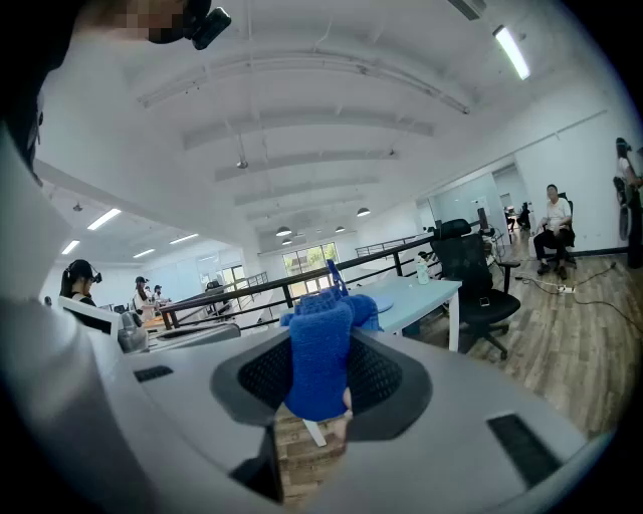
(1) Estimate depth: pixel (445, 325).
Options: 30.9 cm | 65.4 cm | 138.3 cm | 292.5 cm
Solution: 138.3 cm
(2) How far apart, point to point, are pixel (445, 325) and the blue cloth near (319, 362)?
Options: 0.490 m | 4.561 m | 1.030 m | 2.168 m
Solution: 2.168 m
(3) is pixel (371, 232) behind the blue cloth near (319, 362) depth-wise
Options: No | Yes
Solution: Yes
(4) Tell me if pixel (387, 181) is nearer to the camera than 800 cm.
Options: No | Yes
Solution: Yes
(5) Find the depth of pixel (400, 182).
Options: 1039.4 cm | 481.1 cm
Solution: 481.1 cm
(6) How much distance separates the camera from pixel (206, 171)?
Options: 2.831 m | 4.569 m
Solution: 2.831 m
